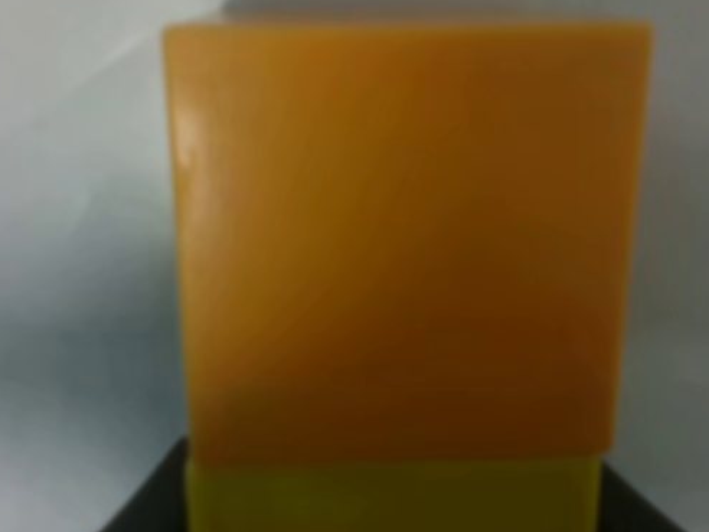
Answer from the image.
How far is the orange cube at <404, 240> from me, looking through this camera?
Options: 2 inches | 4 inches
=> 4 inches
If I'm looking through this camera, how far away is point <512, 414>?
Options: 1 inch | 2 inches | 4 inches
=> 4 inches
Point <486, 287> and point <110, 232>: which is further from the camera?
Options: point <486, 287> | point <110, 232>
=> point <110, 232>
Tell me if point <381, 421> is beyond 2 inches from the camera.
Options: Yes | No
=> Yes
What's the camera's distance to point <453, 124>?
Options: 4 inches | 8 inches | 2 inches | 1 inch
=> 4 inches
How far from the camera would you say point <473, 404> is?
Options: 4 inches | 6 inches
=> 4 inches
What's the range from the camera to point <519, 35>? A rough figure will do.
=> 3 inches
